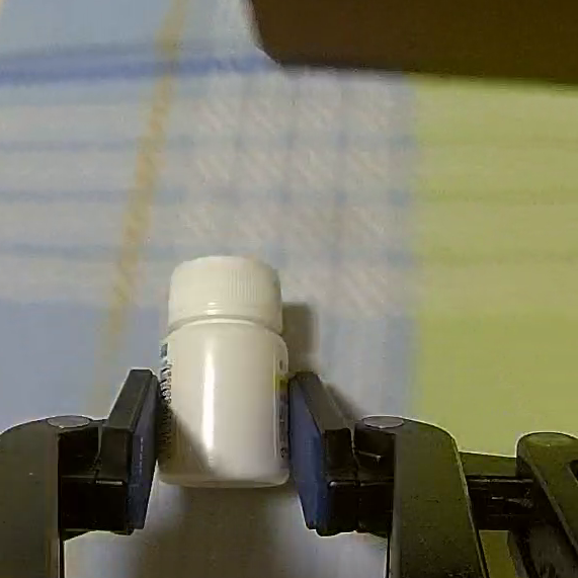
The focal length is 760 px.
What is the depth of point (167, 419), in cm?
13.2
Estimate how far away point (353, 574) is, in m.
0.15
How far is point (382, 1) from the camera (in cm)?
18.5
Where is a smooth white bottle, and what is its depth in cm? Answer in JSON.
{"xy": [226, 378], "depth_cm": 13.3}
